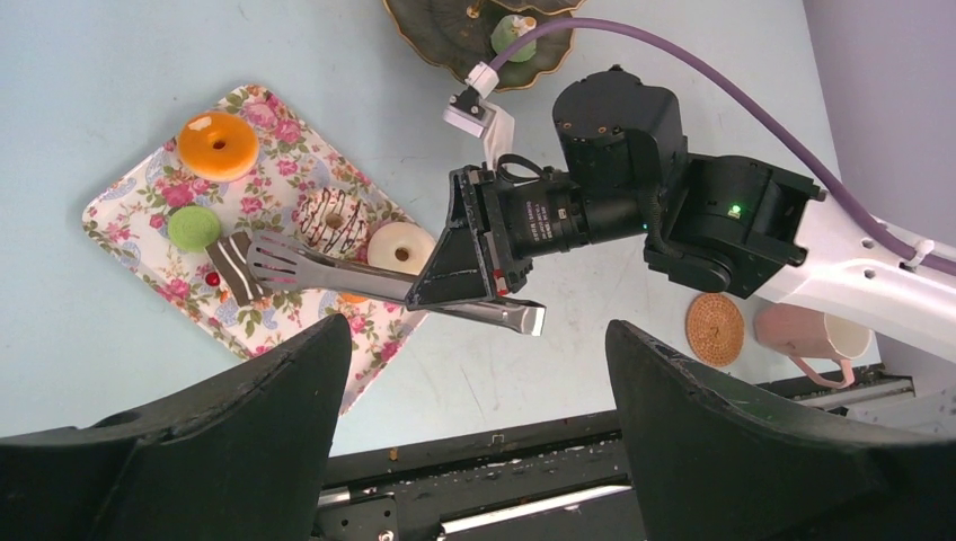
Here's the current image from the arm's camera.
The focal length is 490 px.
### Seen from the wrist camera, is moving the orange doughnut at x=217, y=143 toward the white doughnut at x=399, y=245 a move to the right or to the left? Format: JSON
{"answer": "right"}

### What 3D move in camera directions (left/right, up/down, forward/back) takes the floral-print tray at x=303, y=166 to the position of the orange doughnut at x=217, y=143? Report lengths in cm. Use signs: + is right and down and forward. Format: JSON
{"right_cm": -6.4, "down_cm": -1.1, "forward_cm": -5.0}

### Considering only the image's vertical axis, to reach the white doughnut at x=399, y=245, which way does the orange doughnut at x=217, y=143 need to move? Format: JSON
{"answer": "down"}

